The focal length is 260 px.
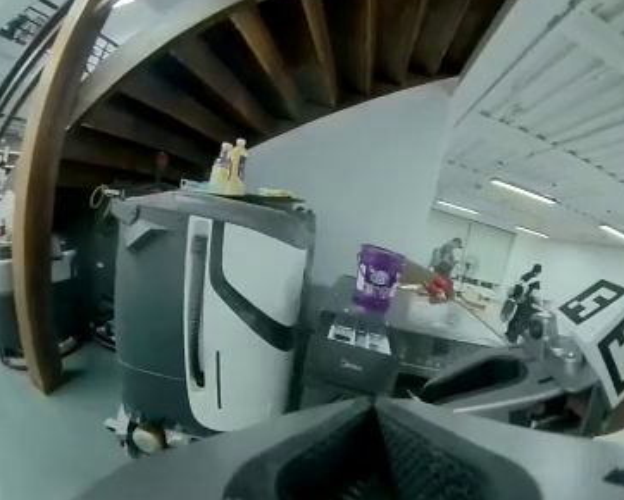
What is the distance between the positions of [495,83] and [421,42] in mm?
634

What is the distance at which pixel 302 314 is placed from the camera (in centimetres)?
107.3

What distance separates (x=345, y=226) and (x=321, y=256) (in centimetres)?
30.8

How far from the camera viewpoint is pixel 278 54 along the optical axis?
1332mm

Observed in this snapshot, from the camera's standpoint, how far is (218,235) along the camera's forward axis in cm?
81.3

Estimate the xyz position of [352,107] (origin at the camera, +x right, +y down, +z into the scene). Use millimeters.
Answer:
(294, -1180, 2002)

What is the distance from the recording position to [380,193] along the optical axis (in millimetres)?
2054

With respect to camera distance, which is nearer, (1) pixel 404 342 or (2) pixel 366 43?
(1) pixel 404 342

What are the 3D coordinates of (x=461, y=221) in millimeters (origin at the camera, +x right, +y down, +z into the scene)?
(3734, -787, 5862)

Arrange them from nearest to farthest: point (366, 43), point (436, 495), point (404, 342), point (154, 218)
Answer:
point (436, 495) → point (404, 342) → point (154, 218) → point (366, 43)

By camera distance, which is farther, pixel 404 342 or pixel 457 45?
pixel 457 45

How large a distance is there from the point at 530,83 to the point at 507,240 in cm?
552.6

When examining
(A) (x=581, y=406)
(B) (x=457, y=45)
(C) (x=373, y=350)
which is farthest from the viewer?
(B) (x=457, y=45)

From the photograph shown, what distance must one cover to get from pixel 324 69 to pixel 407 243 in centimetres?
143.0

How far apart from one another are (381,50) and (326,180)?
104.5 cm

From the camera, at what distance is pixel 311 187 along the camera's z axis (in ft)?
6.870

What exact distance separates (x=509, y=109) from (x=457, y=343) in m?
2.757

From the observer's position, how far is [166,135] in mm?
1596

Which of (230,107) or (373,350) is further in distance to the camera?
(230,107)

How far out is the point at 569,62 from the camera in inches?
42.74

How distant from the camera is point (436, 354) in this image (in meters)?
0.606

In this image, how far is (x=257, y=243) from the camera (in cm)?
83.3

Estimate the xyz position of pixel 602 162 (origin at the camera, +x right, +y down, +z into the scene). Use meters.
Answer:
(3.374, -1.175, 1.859)
